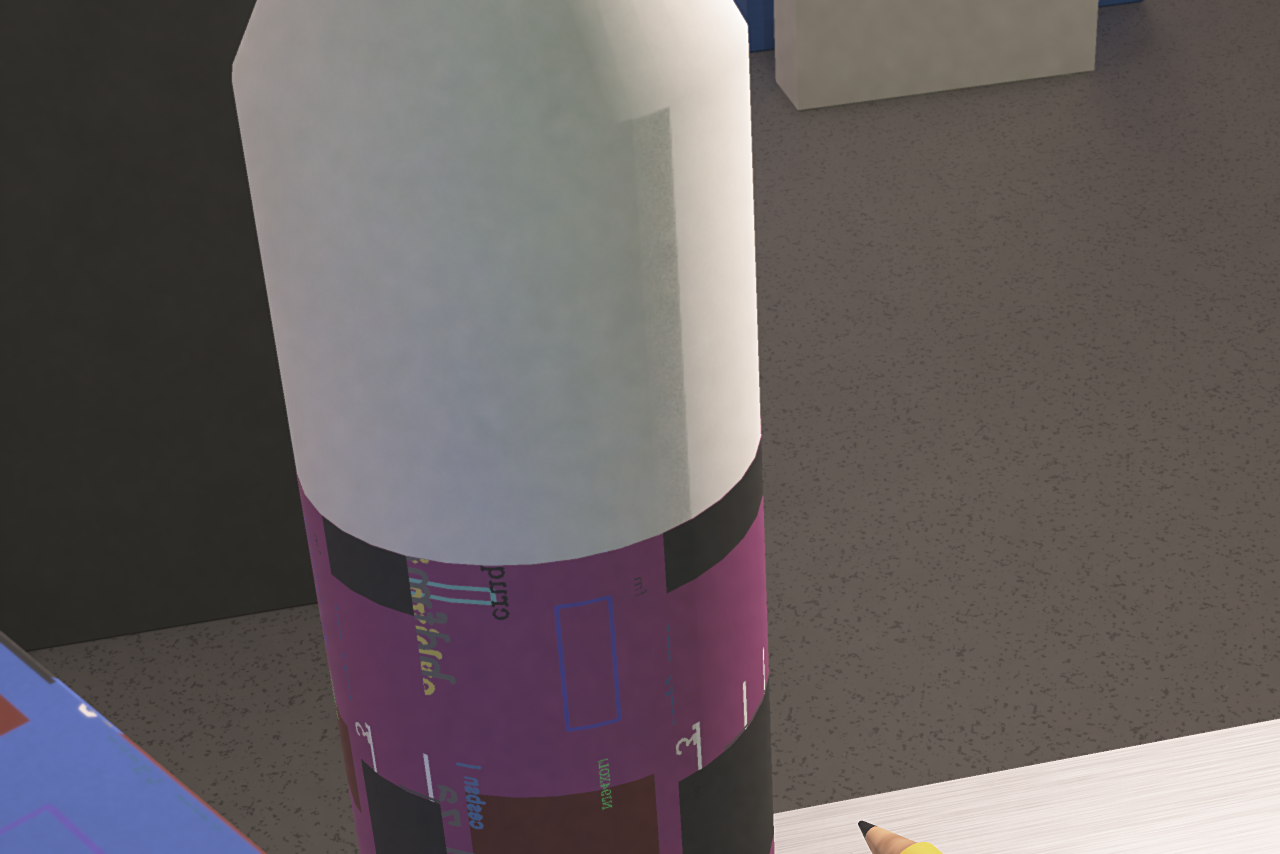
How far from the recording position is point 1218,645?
1.624 m

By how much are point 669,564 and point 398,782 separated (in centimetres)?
7.2

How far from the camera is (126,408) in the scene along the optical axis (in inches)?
63.58

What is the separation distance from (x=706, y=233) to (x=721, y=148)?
0.56 inches

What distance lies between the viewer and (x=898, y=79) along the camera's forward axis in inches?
103.26

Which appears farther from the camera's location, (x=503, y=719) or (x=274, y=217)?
(x=503, y=719)

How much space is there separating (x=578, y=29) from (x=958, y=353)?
176.6 cm

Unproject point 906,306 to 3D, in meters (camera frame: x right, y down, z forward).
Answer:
(0.276, -0.125, 2.147)

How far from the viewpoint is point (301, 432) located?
1.207 feet

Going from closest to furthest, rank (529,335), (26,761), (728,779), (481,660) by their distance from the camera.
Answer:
(26,761), (529,335), (481,660), (728,779)

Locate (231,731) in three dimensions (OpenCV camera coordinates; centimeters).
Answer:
(-31.6, 23.5, 160.2)

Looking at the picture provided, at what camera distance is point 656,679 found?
0.375 meters

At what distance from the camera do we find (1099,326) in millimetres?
2086

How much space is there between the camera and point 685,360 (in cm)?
34.9

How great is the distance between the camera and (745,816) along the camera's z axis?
41.2 centimetres

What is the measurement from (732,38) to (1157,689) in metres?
1.324

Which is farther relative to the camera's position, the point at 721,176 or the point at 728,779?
the point at 728,779

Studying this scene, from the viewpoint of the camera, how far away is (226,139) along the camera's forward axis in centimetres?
152.5

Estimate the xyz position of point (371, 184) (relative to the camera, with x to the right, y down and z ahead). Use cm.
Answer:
(-4.2, -3.8, 32.3)

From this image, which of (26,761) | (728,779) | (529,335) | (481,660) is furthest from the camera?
(728,779)

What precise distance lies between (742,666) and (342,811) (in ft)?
3.834

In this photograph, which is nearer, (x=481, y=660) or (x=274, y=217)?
(x=274, y=217)

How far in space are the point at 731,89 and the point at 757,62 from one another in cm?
248.1
